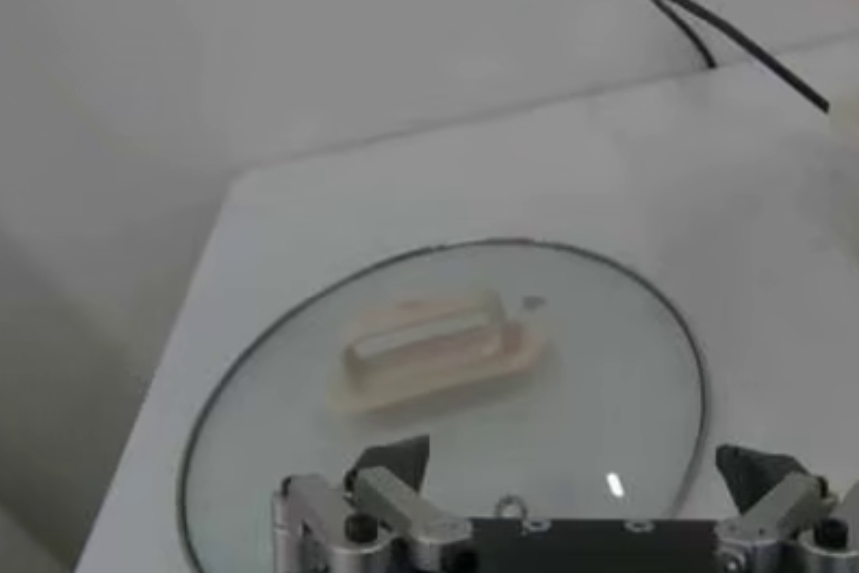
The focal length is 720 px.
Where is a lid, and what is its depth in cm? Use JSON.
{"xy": [502, 348], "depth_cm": 36.1}
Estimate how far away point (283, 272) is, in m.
0.52
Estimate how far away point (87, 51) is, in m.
0.57
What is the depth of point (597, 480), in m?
0.33
